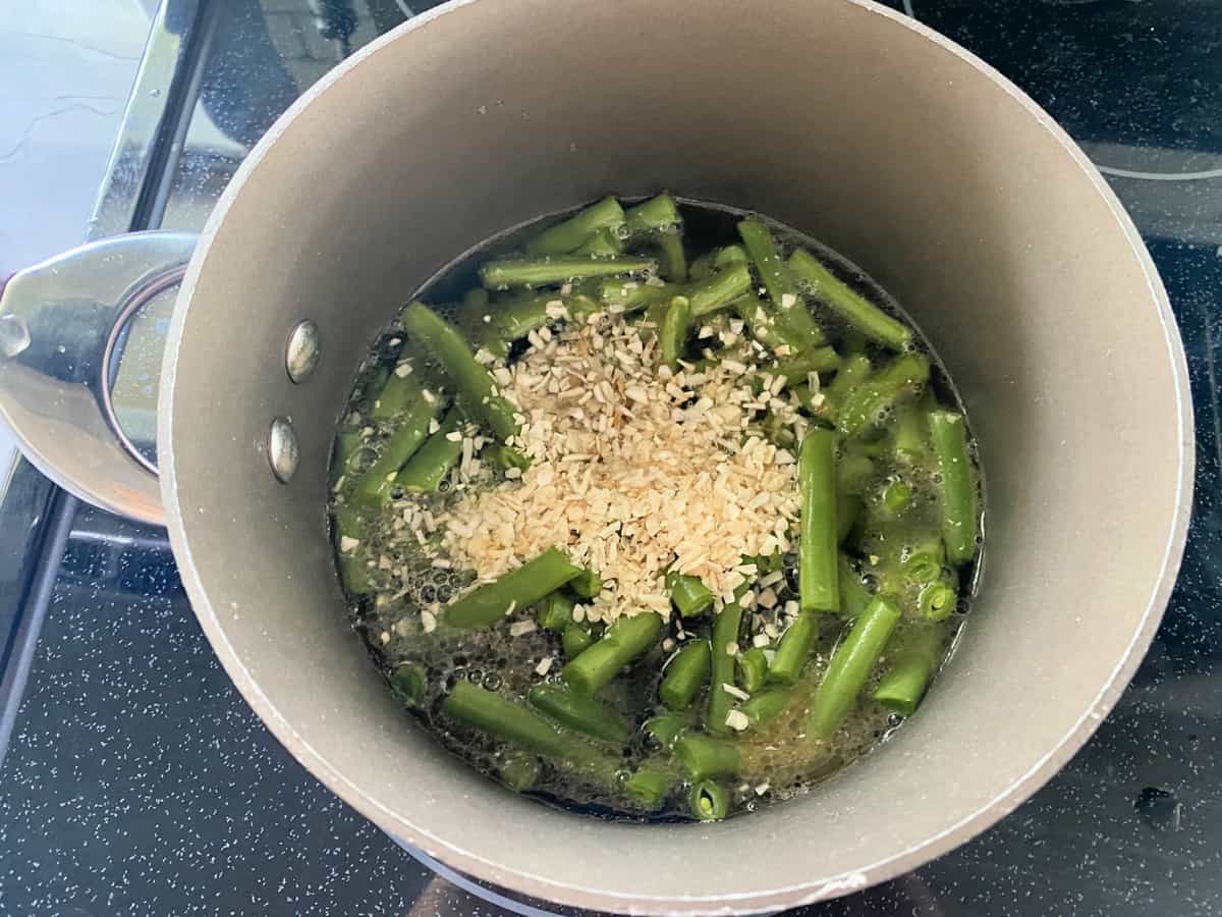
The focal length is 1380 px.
Query: how far is the green bean piece at column 818, row 524 from the spot at pixel column 368, row 556 in real life
[meters] Answer in JSON.
Result: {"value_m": 0.106}
Query: Compute the depth of the green bean piece at column 818, row 524 in camera coordinates. [meters] Answer in JSON.
Result: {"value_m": 0.312}
Query: Depth estimate for the spot at pixel column 368, row 556, please. [meters] Answer in JSON.
Result: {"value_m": 0.326}
Query: Can you tell how far the spot at pixel column 937, row 628 is from the camera (meters)? Answer in JSON.
Result: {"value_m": 0.313}
Query: What's the range from the camera to the spot at pixel column 802, row 192 (meters)? Answer in JSON.
Result: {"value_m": 0.342}
